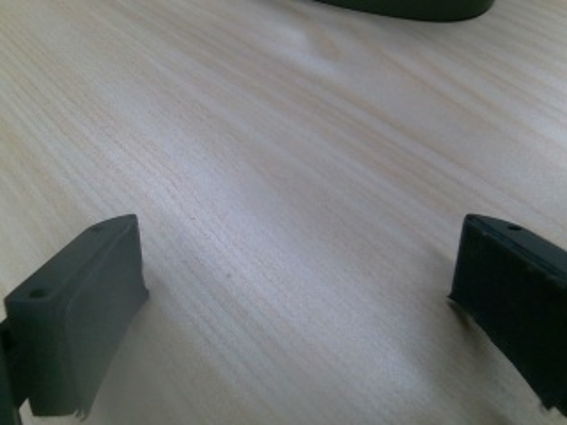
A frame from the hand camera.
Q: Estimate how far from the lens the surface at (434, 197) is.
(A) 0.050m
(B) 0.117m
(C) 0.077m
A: B
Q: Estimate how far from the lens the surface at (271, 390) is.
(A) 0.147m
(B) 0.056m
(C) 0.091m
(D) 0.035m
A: C
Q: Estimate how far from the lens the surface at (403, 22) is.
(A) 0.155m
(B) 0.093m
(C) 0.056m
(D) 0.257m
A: A
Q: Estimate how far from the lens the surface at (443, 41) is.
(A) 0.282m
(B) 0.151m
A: B
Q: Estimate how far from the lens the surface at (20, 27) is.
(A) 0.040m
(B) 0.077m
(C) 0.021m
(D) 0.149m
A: D
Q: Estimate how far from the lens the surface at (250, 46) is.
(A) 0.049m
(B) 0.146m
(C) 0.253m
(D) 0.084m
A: B
